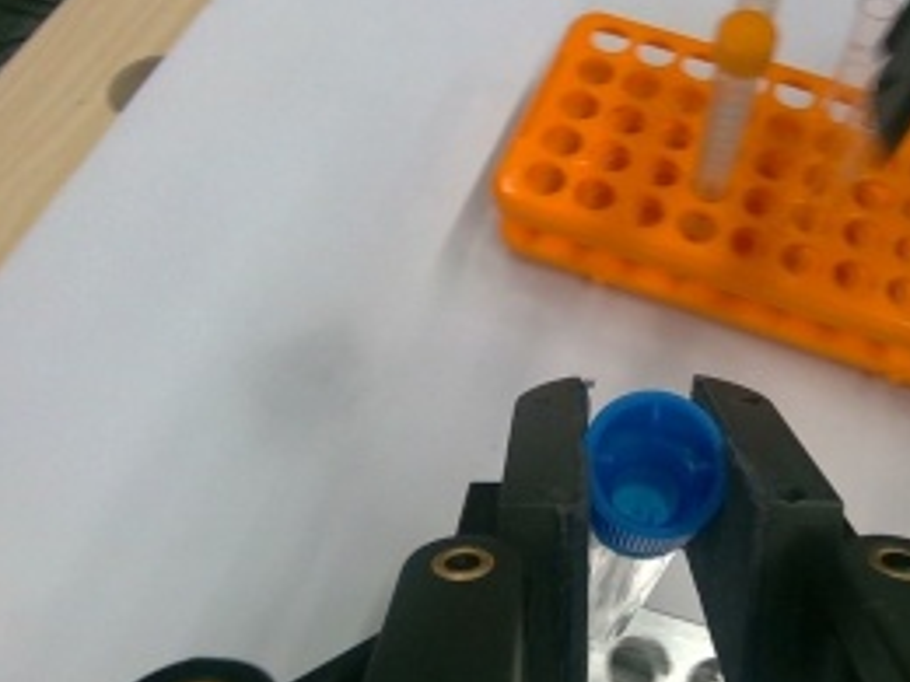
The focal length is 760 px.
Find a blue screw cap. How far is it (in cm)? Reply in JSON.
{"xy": [656, 445], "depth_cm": 9.3}
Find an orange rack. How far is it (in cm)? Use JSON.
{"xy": [848, 274], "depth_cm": 31.6}
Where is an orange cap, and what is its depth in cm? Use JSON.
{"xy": [743, 33], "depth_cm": 24.5}
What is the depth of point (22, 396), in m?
0.321
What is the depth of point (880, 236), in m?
0.320
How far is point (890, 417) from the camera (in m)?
0.336
